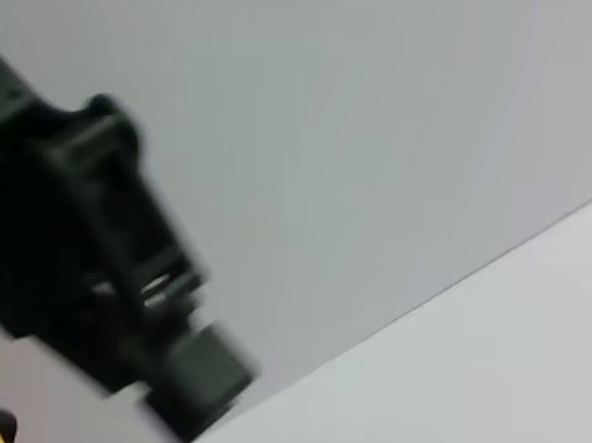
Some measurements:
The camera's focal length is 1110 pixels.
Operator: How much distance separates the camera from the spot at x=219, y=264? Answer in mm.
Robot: 743 millimetres
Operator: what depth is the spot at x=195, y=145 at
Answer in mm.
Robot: 699 millimetres
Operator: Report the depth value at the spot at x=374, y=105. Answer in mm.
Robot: 753 millimetres
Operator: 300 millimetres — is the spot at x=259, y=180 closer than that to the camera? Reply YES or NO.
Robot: NO
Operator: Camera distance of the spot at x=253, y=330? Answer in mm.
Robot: 780 millimetres
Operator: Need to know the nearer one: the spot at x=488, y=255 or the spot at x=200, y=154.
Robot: the spot at x=200, y=154
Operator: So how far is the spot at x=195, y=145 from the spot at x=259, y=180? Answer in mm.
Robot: 56 millimetres
